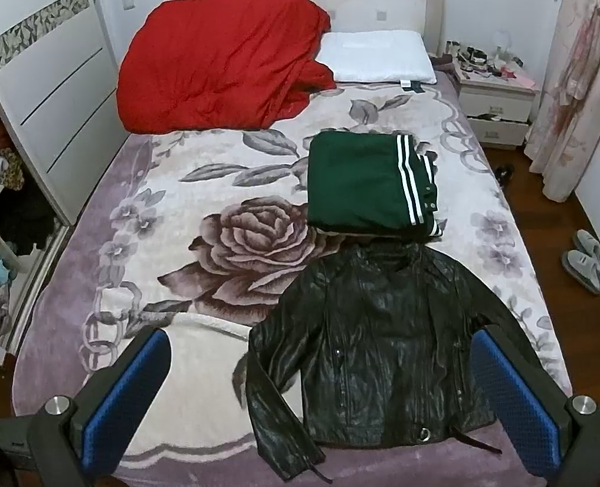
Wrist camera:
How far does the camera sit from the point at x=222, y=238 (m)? 0.995 meters
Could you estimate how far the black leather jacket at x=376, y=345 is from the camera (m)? 0.740 meters
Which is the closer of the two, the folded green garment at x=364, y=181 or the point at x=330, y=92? the folded green garment at x=364, y=181
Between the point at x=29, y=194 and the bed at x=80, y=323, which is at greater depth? the point at x=29, y=194
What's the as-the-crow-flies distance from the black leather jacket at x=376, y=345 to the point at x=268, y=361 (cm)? 22.9 centimeters
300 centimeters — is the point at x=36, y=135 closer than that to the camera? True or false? true
